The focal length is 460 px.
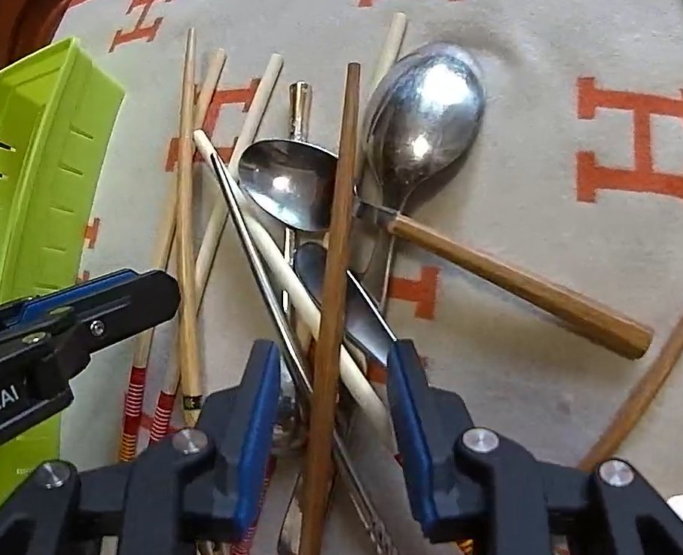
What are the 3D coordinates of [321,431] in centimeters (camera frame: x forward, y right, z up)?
(13.7, -0.6, -4.7)

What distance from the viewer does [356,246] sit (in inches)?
5.92

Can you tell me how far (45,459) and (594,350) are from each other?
261 mm

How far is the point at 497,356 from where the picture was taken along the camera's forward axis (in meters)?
0.134

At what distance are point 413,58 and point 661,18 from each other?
0.327 ft

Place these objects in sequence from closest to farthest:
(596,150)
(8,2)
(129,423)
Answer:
(596,150) < (129,423) < (8,2)

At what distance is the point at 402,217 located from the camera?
137 mm

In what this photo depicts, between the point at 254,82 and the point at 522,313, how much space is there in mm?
144

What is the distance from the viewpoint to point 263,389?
10.0 cm

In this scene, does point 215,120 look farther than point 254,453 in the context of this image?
Yes

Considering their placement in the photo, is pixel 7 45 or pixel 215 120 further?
pixel 7 45

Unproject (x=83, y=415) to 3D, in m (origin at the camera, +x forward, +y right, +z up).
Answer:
(0.204, -0.132, -0.074)

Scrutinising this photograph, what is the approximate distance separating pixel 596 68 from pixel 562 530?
0.140 metres

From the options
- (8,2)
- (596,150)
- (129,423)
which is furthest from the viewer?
(8,2)

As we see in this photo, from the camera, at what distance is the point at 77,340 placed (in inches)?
4.40

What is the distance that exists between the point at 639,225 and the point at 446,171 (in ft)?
0.219

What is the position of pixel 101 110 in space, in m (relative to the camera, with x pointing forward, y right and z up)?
(0.212, -0.130, 0.088)

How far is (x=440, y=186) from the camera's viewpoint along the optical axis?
147 millimetres

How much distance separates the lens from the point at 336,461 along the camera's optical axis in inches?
5.66

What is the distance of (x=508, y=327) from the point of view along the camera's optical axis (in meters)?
0.133

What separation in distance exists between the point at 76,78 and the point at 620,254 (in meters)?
0.250

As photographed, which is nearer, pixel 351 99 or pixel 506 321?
pixel 506 321

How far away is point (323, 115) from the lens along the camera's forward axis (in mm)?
169
